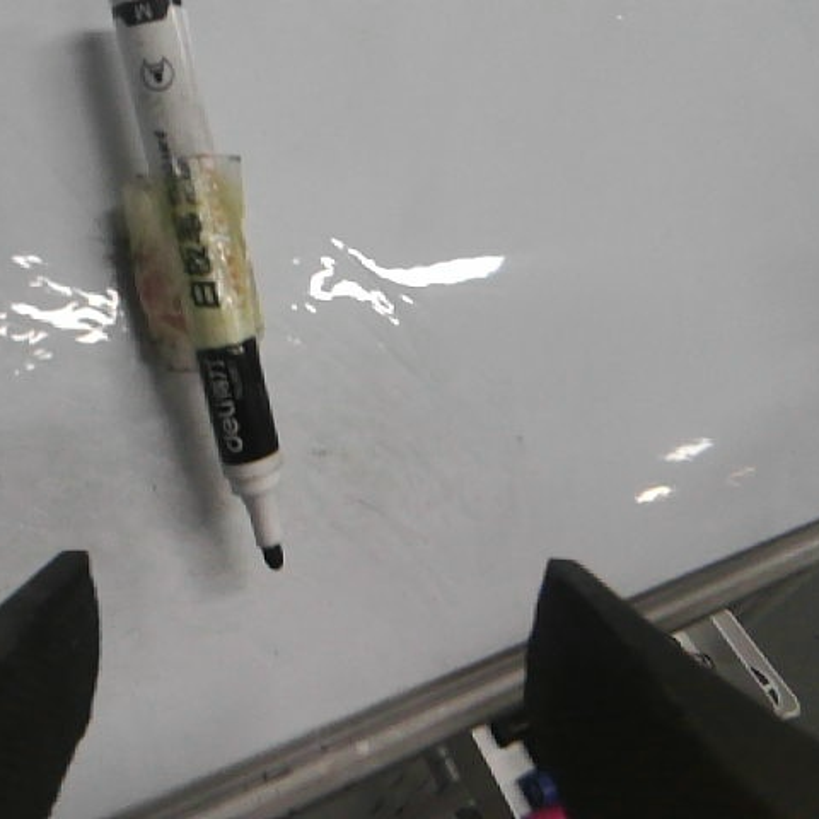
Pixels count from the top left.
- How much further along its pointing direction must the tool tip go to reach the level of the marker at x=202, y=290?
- 3.2 inches in the pointing direction.
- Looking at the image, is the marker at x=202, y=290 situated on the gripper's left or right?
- Left.
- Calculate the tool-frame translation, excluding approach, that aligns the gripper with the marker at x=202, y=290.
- Go 1.0 inches left and 1.0 inches up.
